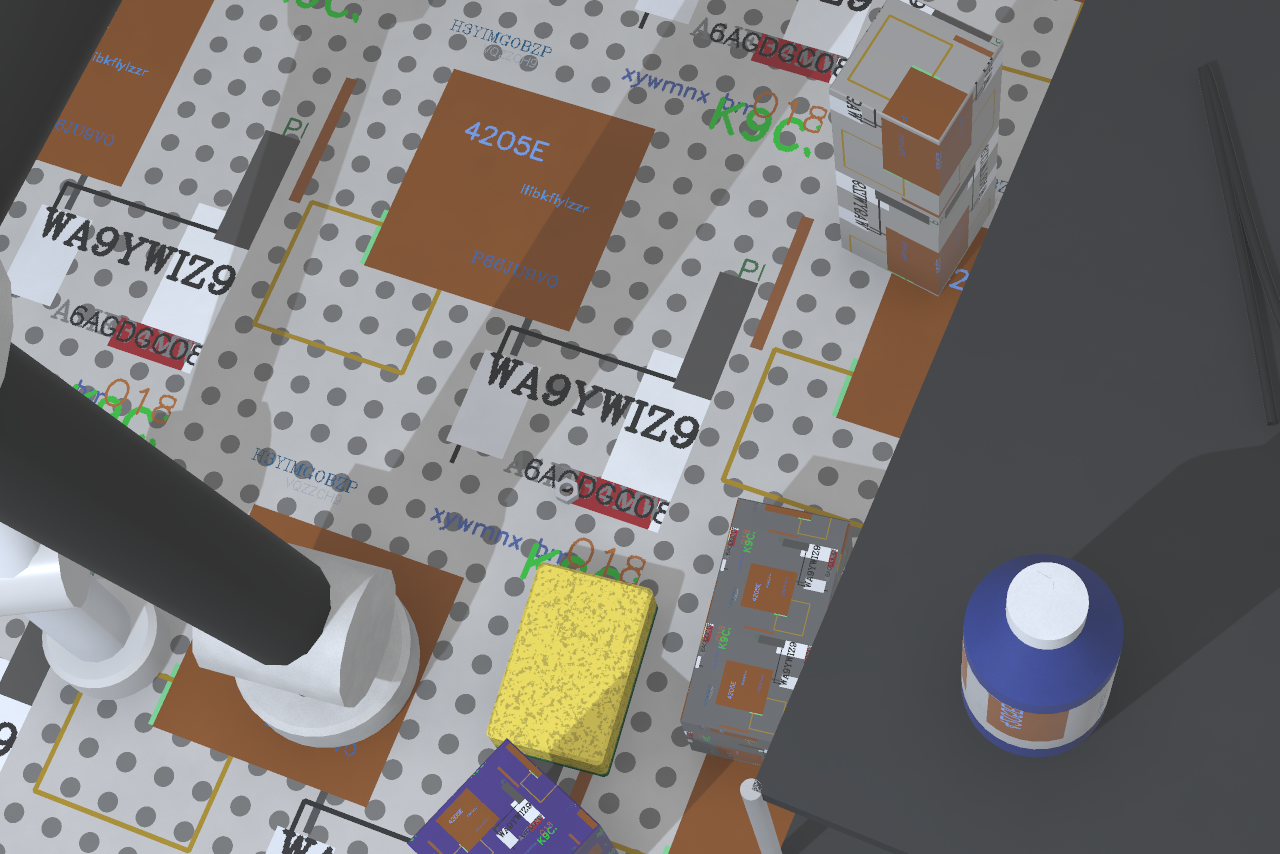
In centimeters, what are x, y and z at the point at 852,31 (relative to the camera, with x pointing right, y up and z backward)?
(13.3, 24.7, -151.5)

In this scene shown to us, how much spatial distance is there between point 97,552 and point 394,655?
0.376 m

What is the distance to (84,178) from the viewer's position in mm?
1540

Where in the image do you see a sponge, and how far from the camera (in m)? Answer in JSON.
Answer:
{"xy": [573, 668], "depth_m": 1.355}

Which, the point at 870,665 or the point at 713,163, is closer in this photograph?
the point at 870,665

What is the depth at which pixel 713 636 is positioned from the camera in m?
1.313

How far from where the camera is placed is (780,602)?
131.6 centimetres

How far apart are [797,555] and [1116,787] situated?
0.359 m

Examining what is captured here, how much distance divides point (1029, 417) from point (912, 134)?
0.869 feet

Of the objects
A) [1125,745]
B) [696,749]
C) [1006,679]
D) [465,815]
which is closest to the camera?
[1006,679]

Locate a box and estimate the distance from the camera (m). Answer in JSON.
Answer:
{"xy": [916, 141], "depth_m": 1.274}

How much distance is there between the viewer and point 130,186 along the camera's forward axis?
1.534 meters

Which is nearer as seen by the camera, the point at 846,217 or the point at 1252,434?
the point at 1252,434

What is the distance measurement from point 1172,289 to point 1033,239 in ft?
0.213

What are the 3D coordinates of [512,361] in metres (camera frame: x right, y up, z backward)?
(-0.077, 0.040, -1.461)

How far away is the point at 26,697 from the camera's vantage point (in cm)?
142.0

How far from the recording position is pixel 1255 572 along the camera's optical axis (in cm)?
101.6

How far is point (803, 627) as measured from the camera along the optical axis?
1309 millimetres

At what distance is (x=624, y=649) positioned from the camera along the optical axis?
1.356 metres
